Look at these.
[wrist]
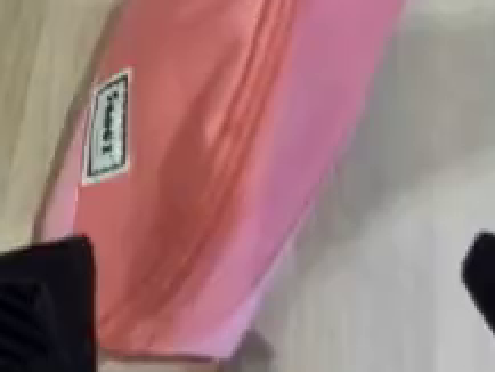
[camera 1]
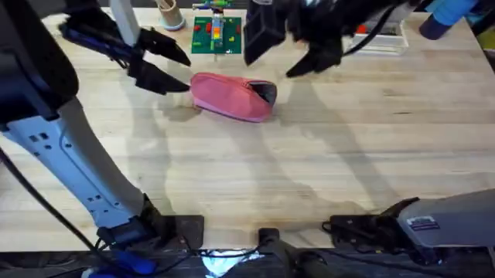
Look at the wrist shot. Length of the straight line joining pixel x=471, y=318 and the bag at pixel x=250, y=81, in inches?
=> 7 in
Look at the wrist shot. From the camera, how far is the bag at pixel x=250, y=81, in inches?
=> 9 in
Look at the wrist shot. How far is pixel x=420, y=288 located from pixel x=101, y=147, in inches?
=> 6 in
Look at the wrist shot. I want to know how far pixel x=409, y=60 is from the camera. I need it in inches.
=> 16 in
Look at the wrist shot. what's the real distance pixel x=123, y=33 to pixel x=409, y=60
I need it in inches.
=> 7 in
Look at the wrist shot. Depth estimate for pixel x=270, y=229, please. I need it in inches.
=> 11 in
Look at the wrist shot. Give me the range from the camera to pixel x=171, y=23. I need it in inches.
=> 11 in
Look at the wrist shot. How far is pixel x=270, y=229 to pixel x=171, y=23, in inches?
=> 3 in
